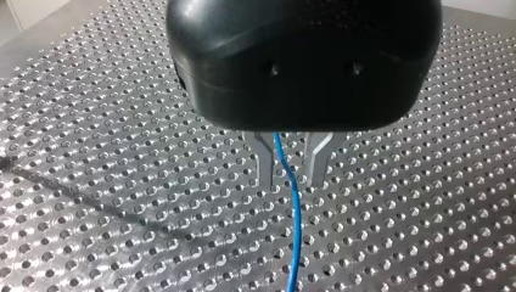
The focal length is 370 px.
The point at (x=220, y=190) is 0 cm above the table.
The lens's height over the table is 26 cm.
